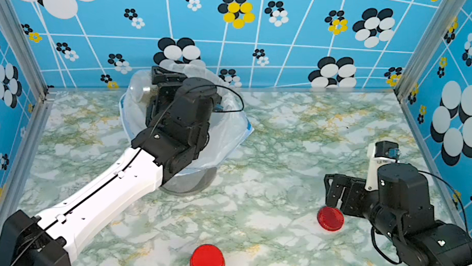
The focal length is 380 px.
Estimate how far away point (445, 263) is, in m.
0.500
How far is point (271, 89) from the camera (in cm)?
126.6
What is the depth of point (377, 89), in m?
1.246
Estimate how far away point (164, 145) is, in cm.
58.1
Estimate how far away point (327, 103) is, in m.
1.197
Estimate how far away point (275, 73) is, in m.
1.237
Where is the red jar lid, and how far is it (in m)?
(332, 219), 0.929 m
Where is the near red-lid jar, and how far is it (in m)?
(207, 263), 0.753 m
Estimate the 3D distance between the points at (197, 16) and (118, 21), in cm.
22.5
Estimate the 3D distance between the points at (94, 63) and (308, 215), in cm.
77.3
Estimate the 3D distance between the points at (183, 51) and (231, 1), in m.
0.218
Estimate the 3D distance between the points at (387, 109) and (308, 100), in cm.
24.2
